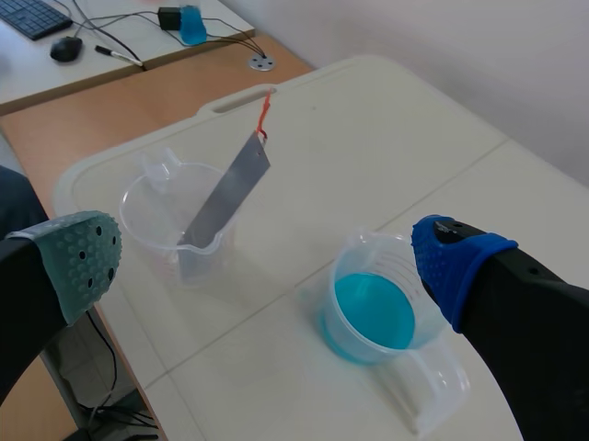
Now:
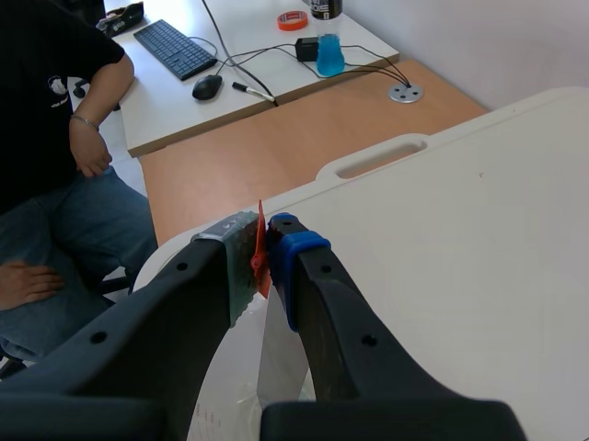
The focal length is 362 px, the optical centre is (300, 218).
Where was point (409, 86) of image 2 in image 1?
[264, 57]
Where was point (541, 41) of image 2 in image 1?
[356, 24]
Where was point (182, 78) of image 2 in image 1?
[33, 38]
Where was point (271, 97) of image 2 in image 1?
[139, 62]
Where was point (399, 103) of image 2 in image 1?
[258, 70]
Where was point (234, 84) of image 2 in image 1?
[97, 48]
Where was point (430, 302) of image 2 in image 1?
[284, 184]
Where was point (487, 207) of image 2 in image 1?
[317, 127]
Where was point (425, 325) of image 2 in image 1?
[282, 196]
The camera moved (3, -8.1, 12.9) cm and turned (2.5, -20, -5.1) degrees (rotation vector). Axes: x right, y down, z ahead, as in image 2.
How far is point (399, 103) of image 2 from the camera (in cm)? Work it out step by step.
In image 1: (258, 70)
Lens distortion: small
Corrected for the turn = (258, 70) rotated by (-2.5, 20, 5.1) degrees = (399, 87)
Shift in y = 87 - 103 = -16 px
Pixels from centre = 87 - 218 = -131 px
Depth = (focal length · move down - pixels from centre · move ahead) / shift = (362 · (-8.1) - (-131) · 12.9) / (-16) = (-2932.2 - (-1689.9)) / (-16) = -1242.3 / (-16) = 77.6 cm
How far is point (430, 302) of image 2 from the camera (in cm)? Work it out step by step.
In image 1: (284, 184)
Lens distortion: small
Corrected for the turn = (284, 184) rotated by (-2.5, 20, 5.1) degrees = (416, 203)
Shift in y = 203 - 302 = -99 px
Pixels from centre = 203 - 218 = -15 px
Depth = (focal length · move down - pixels from centre · move ahead) / shift = (362 · (-8.1) - (-15) · 12.9) / (-99) = (-2932.2 - (-193.5)) / (-99) = -2738.7 / (-99) = 27.7 cm
